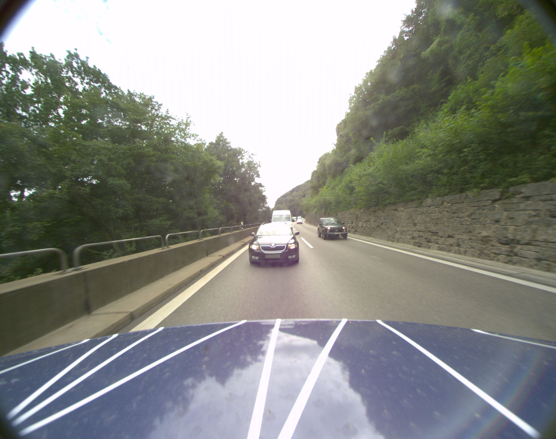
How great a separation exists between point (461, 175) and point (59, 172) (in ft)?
50.6

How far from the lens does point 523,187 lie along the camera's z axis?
5410 millimetres

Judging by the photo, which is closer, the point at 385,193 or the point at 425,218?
the point at 425,218

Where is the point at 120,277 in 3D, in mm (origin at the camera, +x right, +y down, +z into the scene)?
(-3080, 1084, 3798)

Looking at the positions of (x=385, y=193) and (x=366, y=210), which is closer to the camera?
(x=385, y=193)

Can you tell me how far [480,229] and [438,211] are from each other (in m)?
2.06

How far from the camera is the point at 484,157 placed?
6.48 metres

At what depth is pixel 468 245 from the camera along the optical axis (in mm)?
6573

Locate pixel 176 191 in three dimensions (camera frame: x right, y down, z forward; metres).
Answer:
(-9.28, -2.69, 17.69)

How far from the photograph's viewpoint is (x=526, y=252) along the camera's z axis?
16.6 ft

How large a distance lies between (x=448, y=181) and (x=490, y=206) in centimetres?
190

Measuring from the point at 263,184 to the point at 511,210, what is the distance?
123 ft

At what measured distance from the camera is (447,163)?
7760 mm

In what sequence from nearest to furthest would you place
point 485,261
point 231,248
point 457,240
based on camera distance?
point 485,261 < point 457,240 < point 231,248

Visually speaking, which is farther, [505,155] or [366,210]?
[366,210]

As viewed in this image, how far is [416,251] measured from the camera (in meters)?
8.96

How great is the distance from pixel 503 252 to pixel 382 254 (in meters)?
3.78

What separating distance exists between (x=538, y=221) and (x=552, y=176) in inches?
46.9

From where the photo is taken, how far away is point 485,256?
5995 mm

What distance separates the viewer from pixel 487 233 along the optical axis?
6.08 meters

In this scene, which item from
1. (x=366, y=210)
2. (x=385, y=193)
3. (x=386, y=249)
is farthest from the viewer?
(x=366, y=210)

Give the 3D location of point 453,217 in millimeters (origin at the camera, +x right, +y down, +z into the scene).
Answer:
(6658, -177, 7473)

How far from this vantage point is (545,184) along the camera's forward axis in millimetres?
5086
